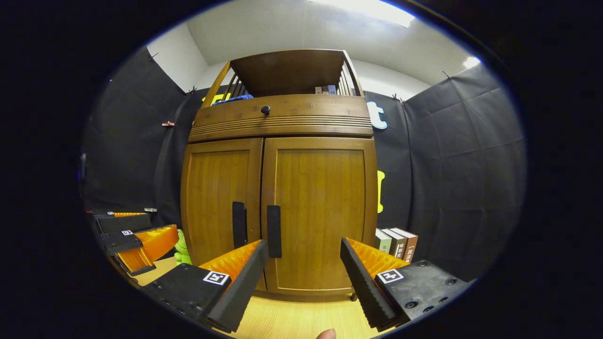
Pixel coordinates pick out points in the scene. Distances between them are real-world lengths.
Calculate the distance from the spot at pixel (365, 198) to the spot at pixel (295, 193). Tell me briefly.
They're about 168 mm apart.
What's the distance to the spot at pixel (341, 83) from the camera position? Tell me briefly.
673 mm or so.
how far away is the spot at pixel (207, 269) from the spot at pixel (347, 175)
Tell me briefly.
Close to 335 mm.
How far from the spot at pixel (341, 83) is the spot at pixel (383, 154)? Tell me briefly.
It's about 630 mm.
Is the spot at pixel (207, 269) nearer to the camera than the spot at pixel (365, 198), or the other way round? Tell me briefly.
The spot at pixel (207, 269) is closest.
